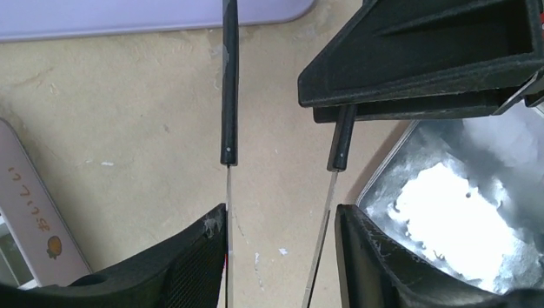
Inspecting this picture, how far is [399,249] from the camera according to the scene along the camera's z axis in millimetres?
101

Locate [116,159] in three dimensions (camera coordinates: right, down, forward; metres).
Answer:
(-0.123, 0.005, 0.311)

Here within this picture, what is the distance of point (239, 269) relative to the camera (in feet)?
1.00

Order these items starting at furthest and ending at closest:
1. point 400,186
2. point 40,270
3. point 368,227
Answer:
point 400,186
point 40,270
point 368,227

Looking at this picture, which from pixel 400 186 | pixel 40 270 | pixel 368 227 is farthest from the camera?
pixel 400 186

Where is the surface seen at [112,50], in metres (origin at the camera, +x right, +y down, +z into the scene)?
(-0.129, -0.084, 0.316)

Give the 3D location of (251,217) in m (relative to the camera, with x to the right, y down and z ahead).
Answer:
(-0.016, 0.052, 0.307)

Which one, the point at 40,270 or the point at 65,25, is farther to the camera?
the point at 65,25

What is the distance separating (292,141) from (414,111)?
0.534ft

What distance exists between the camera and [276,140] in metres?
0.31

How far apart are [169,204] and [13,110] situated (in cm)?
14.3

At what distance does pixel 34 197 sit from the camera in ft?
0.95

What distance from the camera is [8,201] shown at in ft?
0.86

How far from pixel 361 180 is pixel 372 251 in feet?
0.71

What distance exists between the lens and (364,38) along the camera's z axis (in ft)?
0.44

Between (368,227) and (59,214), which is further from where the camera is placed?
(59,214)

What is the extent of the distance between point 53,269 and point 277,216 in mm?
159

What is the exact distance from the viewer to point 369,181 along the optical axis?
30.2 centimetres

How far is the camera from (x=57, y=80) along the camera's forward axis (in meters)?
0.32

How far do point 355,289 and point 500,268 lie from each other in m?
0.26

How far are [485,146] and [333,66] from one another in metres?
0.23

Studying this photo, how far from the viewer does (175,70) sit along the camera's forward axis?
0.32 m
